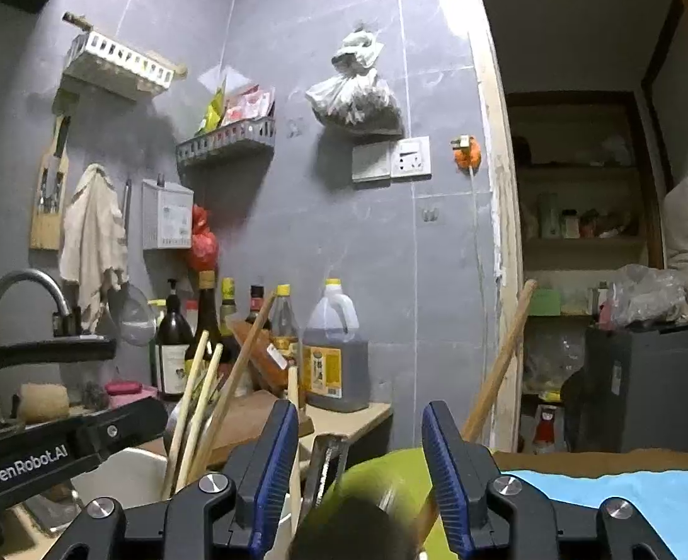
Compute the depth difference, the spot at pixel (614, 310) minus the spot at pixel (143, 79). Use centimetres.
Answer:
30.8
I need to know which is nearer the camera, the spot at pixel (534, 121) or the spot at pixel (269, 185).
Answer:
spot at pixel (269, 185)
Given the spot at pixel (229, 491) and the spot at pixel (504, 107), return the one closer to the camera.
Answer:
spot at pixel (229, 491)
What distance separates the spot at pixel (149, 274) from the camera? Use centimetres.
Answer:
84.3
Could you work out the distance between the spot at pixel (143, 79) and the spot at pixel (614, 310)? Use centimetres.
Answer:
142.8
What's the length of the vector from the spot at pixel (534, 121) to the spot at pixel (149, 274)? Use centimetres.
Answer:
202.3
Measure how far the spot at pixel (269, 185) and the spot at pixel (504, 107) are from each other. Use centimetres.
Answer:
57.5
